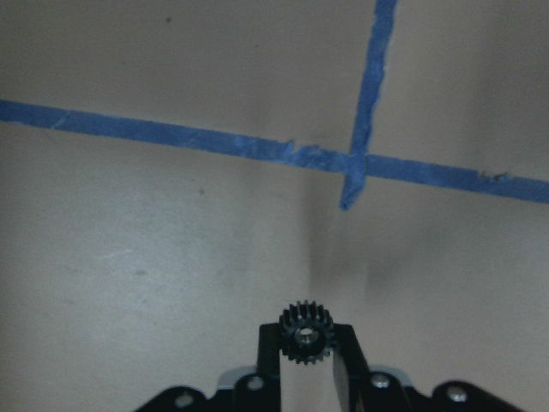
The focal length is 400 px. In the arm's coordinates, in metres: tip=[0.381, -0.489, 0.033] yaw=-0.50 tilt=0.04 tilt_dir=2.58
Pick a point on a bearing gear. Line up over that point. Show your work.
Bearing gear: pixel (302, 331)
Where the gripper would land: (305, 349)
Error right in the picture ≈ -0.001 m
Error up in the picture ≈ 0.008 m
Picture right, in the arm's axes = (cos(yaw), sin(yaw)) = (cos(-0.50), sin(-0.50)) = (0.878, -0.479)
Picture up, in the arm's axes = (-sin(yaw), cos(yaw)) = (0.479, 0.878)
Move = error right × picture right + error up × picture up = -0.001 × (0.878, -0.479) + 0.008 × (0.479, 0.878) = (0.003, 0.008) m
Target = tip + move = (0.381, -0.489) + (0.003, 0.008) = (0.384, -0.481) m
Distance to move = √(0.003² + 0.008²) = 0.009 m
Lined up already (within 0.02 m)? 0.009 < 0.02, so yes
